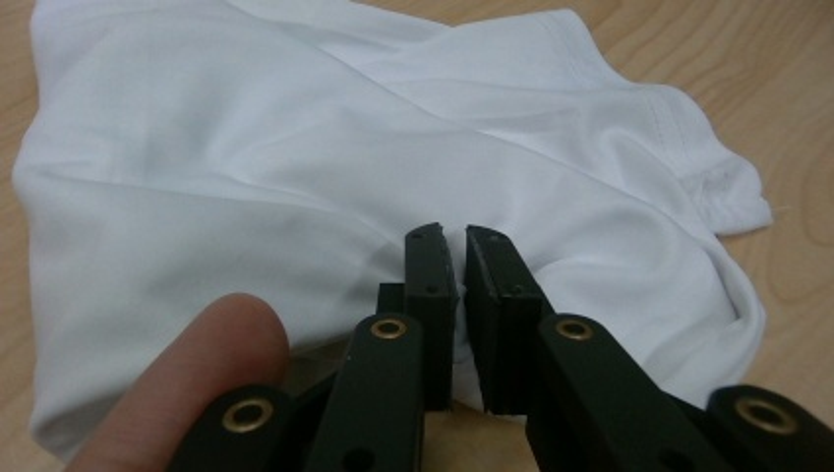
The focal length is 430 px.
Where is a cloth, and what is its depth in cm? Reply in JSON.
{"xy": [294, 177], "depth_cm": 11.0}
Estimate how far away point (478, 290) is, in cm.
8.6
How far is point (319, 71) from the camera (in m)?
0.139
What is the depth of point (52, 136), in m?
0.107
